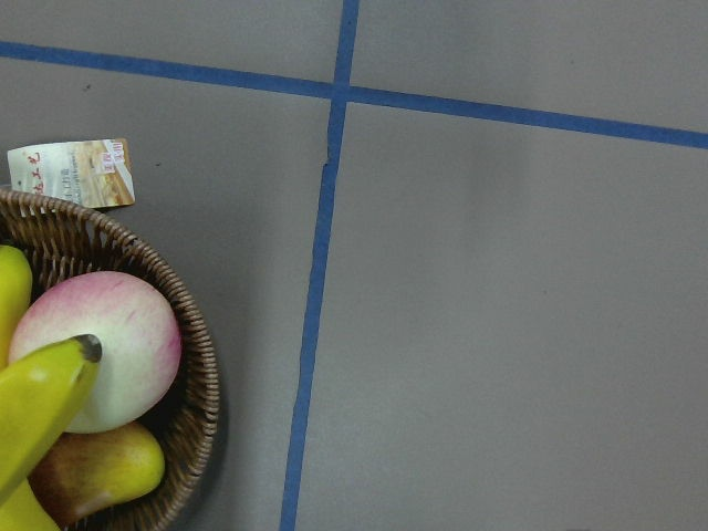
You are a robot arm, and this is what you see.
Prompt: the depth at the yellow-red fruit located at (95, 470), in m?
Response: 0.284 m

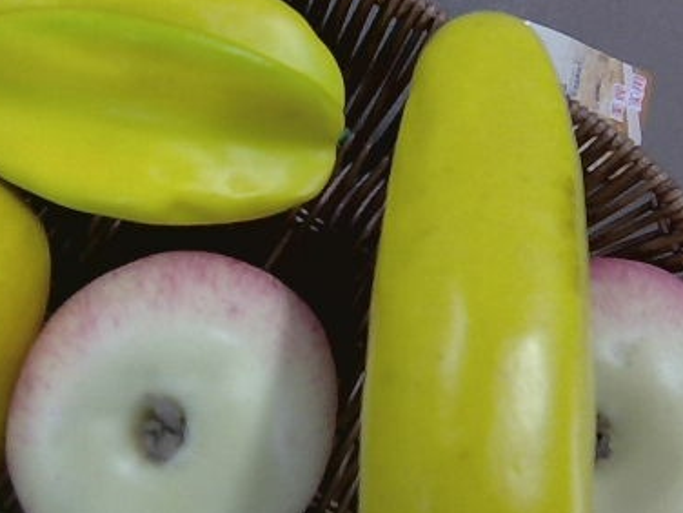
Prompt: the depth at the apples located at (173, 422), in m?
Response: 0.190 m

